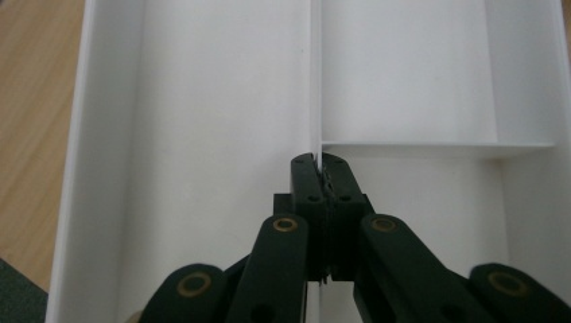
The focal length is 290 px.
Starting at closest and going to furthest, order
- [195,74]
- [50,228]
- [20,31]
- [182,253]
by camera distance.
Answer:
[182,253] → [195,74] → [50,228] → [20,31]

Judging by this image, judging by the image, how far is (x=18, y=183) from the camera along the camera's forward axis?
0.269 metres

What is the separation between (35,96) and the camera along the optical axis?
0.923ft

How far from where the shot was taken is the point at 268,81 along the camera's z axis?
204 mm

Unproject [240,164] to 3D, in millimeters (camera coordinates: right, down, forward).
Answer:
(-30, 2, 193)

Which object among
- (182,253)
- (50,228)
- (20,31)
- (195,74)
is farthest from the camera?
(20,31)

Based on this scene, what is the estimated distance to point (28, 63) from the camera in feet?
0.947

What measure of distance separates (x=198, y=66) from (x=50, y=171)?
0.182m

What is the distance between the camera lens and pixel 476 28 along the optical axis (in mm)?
204

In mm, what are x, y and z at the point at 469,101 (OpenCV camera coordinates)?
(124, -41, 197)

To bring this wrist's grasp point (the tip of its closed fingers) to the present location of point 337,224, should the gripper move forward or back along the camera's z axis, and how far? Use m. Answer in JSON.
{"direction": "back", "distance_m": 0.032}

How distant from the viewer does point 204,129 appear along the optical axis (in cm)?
19.8

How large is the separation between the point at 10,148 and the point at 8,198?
0.156 ft

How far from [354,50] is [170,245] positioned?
0.178 metres

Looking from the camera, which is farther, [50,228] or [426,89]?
[50,228]

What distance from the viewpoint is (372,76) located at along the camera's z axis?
20.0 cm

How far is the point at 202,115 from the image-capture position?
0.200 m

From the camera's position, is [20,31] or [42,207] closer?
[42,207]

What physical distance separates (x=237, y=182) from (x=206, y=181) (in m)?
0.020

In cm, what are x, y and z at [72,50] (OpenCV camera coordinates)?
(-20.9, -10.9, 28.3)

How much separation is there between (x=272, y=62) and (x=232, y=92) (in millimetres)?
35

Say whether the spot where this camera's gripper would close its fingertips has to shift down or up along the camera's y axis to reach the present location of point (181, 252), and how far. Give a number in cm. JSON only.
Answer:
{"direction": "down", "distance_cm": 4.9}

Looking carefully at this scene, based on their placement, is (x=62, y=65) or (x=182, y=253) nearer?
(x=182, y=253)

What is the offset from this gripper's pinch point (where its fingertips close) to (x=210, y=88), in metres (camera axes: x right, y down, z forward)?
(-0.062, -0.059, 0.090)

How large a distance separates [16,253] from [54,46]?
0.651ft

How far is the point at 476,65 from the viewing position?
201 millimetres

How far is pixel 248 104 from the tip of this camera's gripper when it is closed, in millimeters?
106
